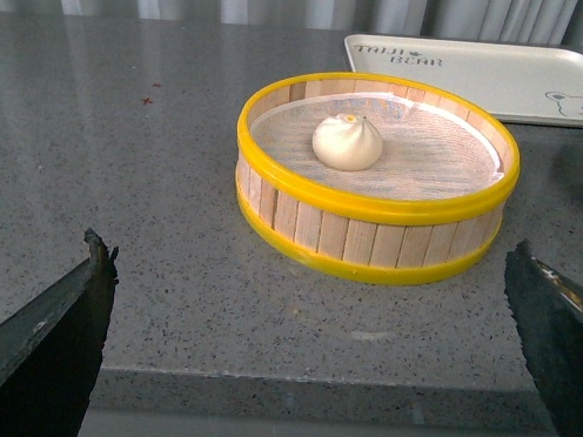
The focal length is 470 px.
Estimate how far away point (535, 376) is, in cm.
9.0
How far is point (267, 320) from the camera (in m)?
0.286
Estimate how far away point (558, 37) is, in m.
0.810
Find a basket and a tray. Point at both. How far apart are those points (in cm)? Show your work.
Basket: pixel (375, 239), depth ≈ 29.6 cm
Tray: pixel (550, 82), depth ≈ 66.2 cm
Gap across the image ≈ 37.6 cm
Depth gap = 66.2 - 29.6 = 36.6 cm
Distance = sqrt(gap across the image^2 + depth gap^2) = sqrt(37.6^2 + 36.6^2) = 52.5 cm
